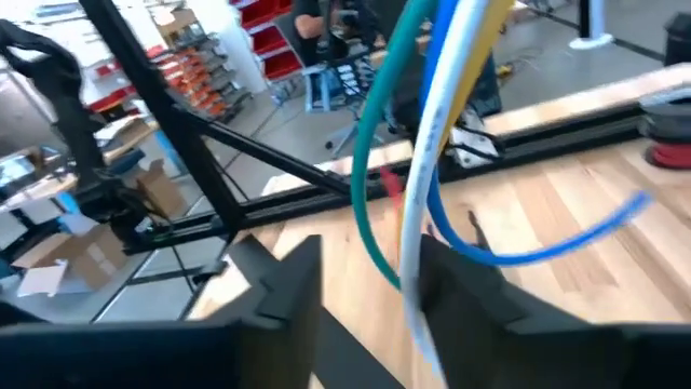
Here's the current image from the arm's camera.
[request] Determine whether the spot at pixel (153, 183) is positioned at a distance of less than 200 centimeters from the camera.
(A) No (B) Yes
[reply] (A)
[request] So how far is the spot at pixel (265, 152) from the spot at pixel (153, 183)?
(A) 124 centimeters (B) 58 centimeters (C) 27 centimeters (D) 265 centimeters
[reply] (D)
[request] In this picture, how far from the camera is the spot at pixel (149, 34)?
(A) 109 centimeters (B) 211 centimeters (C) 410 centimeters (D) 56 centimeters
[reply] (C)
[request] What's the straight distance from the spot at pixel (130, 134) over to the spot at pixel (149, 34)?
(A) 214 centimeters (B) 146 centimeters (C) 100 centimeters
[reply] (A)
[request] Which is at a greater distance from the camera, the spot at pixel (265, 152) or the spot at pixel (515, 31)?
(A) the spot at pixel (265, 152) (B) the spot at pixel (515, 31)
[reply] (B)
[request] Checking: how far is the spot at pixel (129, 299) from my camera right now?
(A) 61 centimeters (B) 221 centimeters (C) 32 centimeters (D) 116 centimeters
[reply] (B)
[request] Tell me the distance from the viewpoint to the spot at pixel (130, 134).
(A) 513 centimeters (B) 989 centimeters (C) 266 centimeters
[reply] (C)
